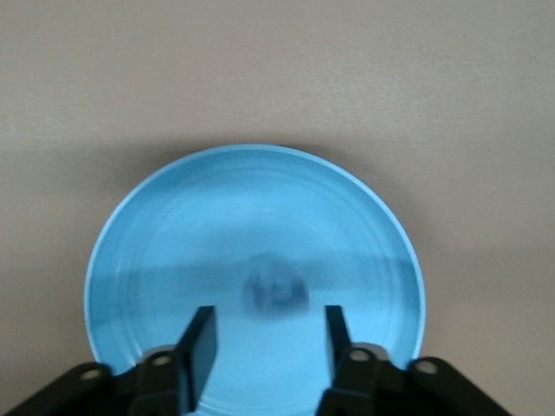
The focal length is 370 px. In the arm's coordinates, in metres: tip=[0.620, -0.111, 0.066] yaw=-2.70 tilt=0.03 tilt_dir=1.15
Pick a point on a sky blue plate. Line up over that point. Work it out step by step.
Sky blue plate: at (266, 233)
Going straight down, the gripper lands at: (277, 272)
Gap right in the picture ≈ -0.006 m
Gap up in the picture ≈ 0.024 m
Picture right, in the arm's axes = (cos(yaw), sin(yaw)) = (cos(-2.70), sin(-2.70)) = (-0.904, -0.427)
Picture up, in the arm's axes = (-sin(yaw), cos(yaw)) = (0.427, -0.904)
Move = gap right × picture right + gap up × picture up = -0.006 × (-0.904, -0.427) + 0.024 × (0.427, -0.904) = (0.016, -0.019) m
New position = tip + move = (0.620, -0.111) + (0.016, -0.019) = (0.636, -0.130) m
Length of the move = √(0.016² + (-0.019)²) = 0.025 m
Lined up already (within 0.02 m)? 0.025 ≥ 0.02, so no
